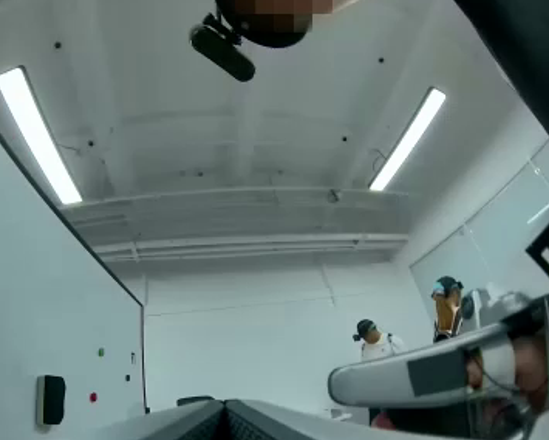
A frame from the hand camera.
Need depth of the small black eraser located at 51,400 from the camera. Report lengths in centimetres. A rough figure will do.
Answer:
26 cm
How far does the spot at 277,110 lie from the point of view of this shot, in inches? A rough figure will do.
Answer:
105 in
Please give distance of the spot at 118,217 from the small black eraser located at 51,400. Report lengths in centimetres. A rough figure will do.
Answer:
296 cm
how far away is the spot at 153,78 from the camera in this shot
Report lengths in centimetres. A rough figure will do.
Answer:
202 cm
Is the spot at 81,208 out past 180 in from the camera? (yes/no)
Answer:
No
